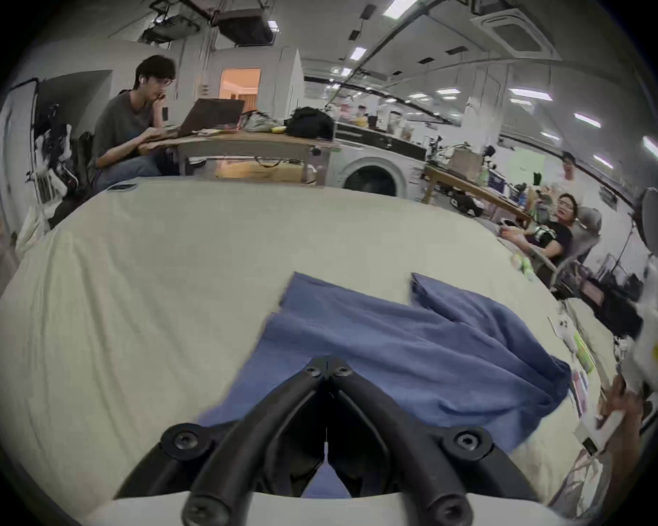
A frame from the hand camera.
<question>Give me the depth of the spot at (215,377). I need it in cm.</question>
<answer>around 17.9 cm</answer>
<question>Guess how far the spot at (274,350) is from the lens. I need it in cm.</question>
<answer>around 21.7 cm</answer>
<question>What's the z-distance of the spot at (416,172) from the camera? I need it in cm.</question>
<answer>around 109.0 cm</answer>
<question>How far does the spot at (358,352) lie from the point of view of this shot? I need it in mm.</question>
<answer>around 212 mm</answer>
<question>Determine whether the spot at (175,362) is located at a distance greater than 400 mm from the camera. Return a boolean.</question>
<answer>false</answer>
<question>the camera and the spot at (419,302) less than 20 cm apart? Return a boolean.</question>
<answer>false</answer>
